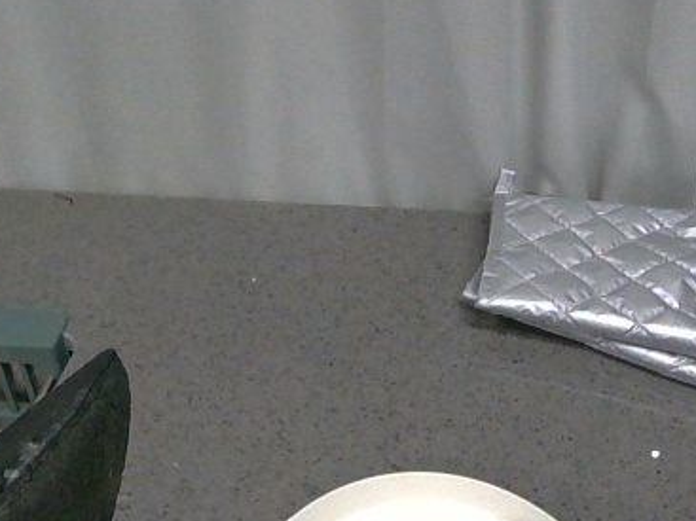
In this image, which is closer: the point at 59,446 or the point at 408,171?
the point at 59,446
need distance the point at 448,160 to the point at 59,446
22.3 inches
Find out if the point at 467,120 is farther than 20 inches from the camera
yes
